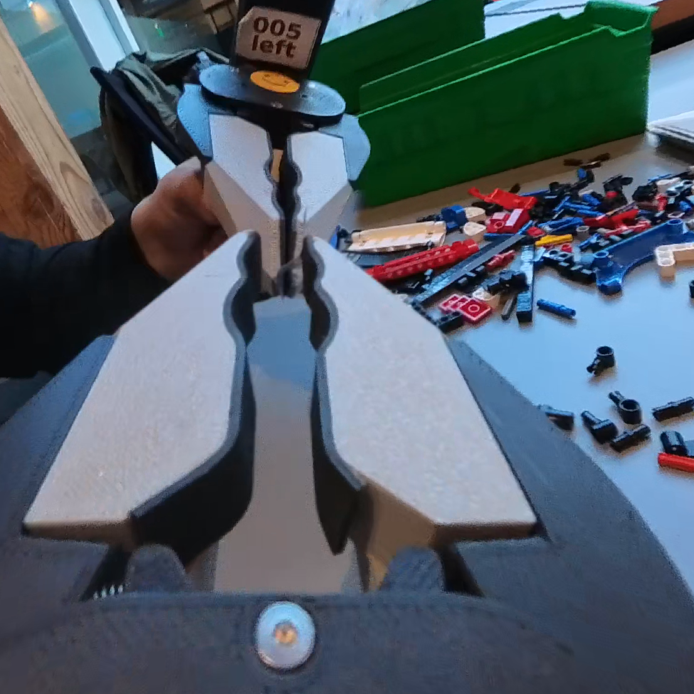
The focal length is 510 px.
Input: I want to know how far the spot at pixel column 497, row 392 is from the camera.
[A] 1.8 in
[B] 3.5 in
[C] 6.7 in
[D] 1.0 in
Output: [B] 3.5 in
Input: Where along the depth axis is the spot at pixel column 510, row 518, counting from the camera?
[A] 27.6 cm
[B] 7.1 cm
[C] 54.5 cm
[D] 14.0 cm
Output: [B] 7.1 cm
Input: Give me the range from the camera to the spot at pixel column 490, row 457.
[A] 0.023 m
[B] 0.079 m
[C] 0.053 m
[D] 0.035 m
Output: [B] 0.079 m
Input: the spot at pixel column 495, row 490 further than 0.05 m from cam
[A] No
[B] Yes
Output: [B] Yes
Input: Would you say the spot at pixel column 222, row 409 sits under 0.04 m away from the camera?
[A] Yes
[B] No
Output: [B] No
